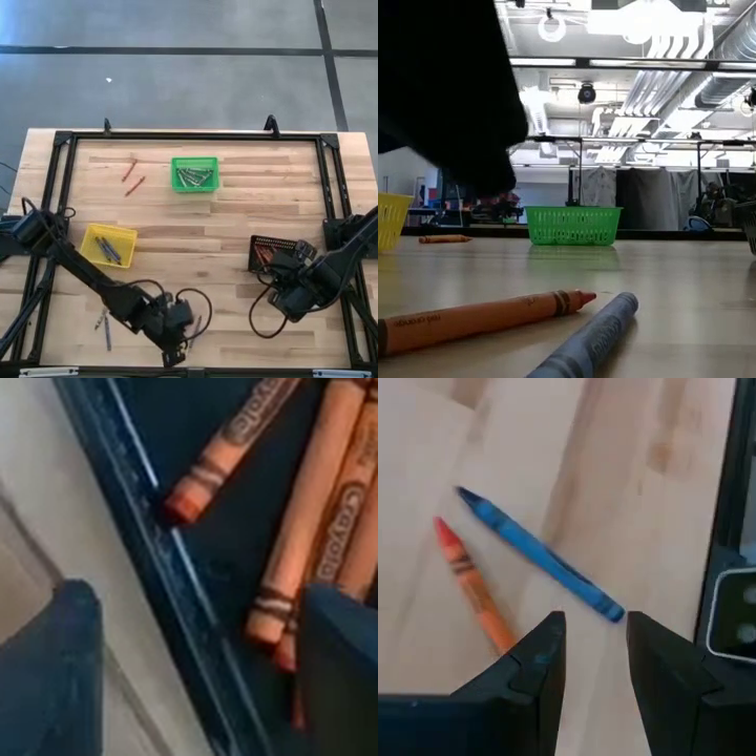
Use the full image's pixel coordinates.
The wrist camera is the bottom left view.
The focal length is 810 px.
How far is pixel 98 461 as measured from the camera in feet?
0.480

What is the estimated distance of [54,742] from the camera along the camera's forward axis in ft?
0.226

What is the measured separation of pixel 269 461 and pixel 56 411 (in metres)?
0.055

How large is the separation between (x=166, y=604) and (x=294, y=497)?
0.064 metres

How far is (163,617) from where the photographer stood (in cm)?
15.0

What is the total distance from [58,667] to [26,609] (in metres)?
0.124

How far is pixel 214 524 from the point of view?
204 millimetres

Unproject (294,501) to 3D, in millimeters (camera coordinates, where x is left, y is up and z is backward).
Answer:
(-25, 16, -200)

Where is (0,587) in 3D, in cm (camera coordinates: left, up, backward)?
(4.6, -0.5, -19.8)

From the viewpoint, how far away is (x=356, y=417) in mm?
201

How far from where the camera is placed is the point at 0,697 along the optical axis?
0.237ft

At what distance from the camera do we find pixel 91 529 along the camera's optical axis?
7.92 inches

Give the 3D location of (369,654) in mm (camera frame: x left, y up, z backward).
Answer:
(-18, -9, -84)

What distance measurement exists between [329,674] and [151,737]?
119 mm

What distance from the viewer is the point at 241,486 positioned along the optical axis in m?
0.205

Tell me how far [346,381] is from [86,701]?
5.45 inches

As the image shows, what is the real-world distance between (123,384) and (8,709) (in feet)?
0.458

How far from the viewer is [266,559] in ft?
0.677
